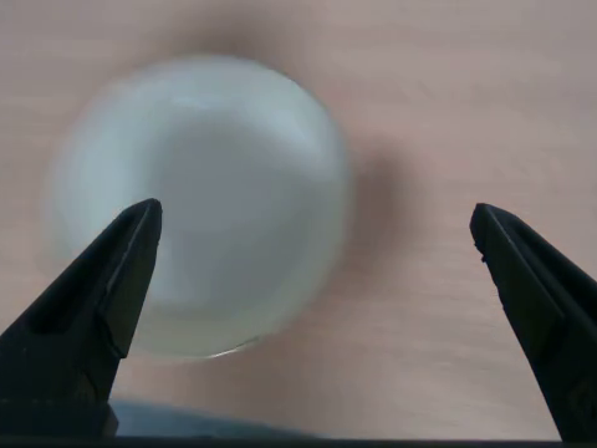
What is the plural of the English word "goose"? Geese
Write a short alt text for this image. Pale round dish between dark gripper fingers
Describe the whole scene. A whitish round dish, which looks empty, sits on a pinkish-tan surface that resembles wood. Dark gripper fingers reach in from the left and right, and the dish is out of focus. A bluish-grey strip shows along the bottom edge.
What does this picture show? A blurry view from above of a round, pale dish on a light wood-toned surface, with two dark gripper fingers at the sides.
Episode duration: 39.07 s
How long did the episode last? 39.07 s
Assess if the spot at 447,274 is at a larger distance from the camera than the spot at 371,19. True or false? false
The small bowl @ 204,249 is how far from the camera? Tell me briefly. Maybe 0.218 meters.
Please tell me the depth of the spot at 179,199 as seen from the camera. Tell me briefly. Roughly 0.224 meters from the viewpoint.
